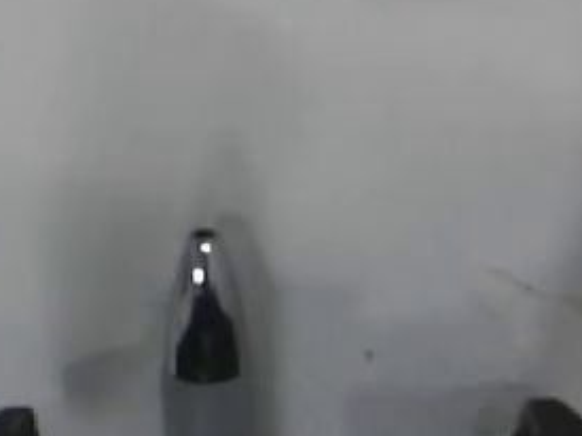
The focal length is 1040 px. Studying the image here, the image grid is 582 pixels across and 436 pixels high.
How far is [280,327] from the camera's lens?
0.125 m

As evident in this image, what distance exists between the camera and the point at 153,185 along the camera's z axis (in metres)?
0.119

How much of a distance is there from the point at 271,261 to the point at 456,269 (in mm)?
21

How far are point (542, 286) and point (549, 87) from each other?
2.4cm

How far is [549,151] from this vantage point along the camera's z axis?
0.373 ft

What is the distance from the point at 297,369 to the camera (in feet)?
0.416

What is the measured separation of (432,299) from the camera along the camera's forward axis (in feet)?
0.400

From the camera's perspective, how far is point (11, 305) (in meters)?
0.126

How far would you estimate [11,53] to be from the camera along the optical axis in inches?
4.52

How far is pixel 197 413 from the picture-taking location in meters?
0.121

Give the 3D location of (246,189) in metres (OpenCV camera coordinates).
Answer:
(-0.005, -0.003, 0.118)

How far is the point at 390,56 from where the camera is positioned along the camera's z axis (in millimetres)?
111

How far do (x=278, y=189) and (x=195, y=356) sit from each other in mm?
21

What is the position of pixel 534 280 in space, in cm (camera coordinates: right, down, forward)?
(2.8, 0.7, 12.0)

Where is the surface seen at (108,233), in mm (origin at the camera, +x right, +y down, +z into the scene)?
(-21, 2, 122)
